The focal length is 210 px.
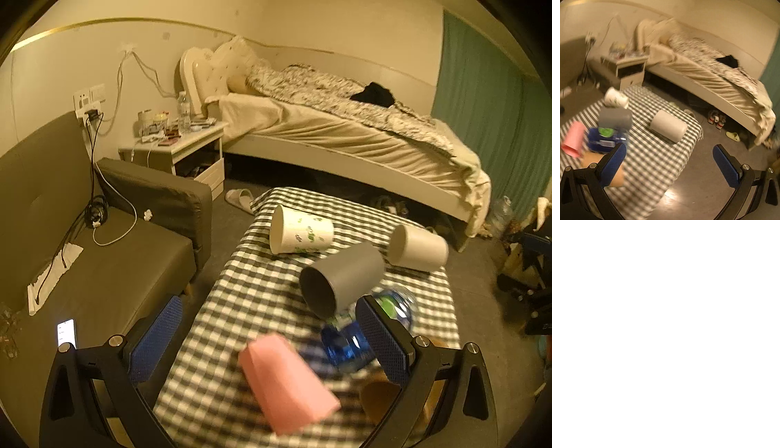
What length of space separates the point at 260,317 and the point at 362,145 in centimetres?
108.2

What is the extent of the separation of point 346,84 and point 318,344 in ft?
5.956

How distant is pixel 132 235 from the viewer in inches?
23.59

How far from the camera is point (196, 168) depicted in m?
1.134

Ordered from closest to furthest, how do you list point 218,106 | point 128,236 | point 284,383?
point 284,383 < point 128,236 < point 218,106

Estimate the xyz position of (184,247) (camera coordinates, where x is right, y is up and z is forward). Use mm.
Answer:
(-254, -36, 615)

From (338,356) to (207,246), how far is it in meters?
0.612

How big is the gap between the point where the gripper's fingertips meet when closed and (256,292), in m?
0.150

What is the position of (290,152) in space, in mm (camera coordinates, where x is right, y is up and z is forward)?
(125, 477, 1139)

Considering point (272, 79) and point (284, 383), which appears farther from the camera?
point (272, 79)

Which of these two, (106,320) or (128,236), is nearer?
(106,320)

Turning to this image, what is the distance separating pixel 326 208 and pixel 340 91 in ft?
4.746

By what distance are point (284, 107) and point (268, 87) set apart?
0.937ft

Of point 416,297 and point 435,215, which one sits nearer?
point 416,297

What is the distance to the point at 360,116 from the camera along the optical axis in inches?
37.90

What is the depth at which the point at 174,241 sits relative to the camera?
1.991 ft

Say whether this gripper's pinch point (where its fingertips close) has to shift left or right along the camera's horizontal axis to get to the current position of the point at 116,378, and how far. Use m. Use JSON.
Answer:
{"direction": "left", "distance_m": 0.049}

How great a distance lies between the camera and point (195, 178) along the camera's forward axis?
1024mm

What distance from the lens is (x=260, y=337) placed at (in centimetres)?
22.8

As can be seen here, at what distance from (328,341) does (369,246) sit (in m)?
0.135

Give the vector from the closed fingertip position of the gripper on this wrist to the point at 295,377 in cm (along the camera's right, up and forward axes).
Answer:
(2.4, -8.5, 2.0)

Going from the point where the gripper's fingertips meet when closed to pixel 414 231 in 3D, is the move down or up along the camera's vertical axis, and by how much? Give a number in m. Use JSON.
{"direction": "up", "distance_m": 0.043}

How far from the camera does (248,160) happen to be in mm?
1580

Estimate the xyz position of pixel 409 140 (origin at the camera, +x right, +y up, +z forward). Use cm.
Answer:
(76.9, 51.8, 87.9)

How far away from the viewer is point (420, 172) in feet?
3.111

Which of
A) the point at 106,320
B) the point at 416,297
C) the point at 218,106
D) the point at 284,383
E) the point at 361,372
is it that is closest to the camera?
the point at 284,383

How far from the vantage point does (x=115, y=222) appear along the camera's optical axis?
0.636m
